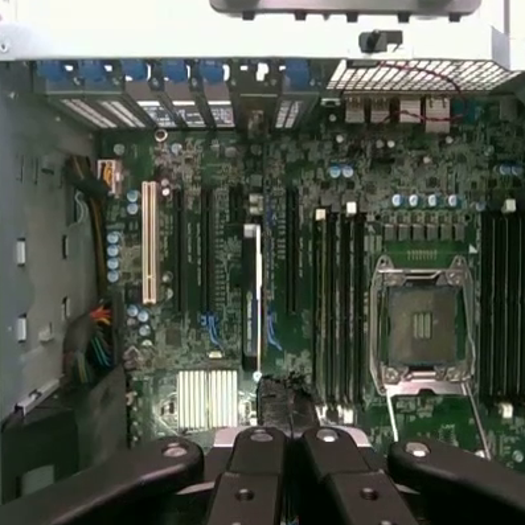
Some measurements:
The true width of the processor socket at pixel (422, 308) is 3.0 in.
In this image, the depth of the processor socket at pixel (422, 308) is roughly 15.0 in.
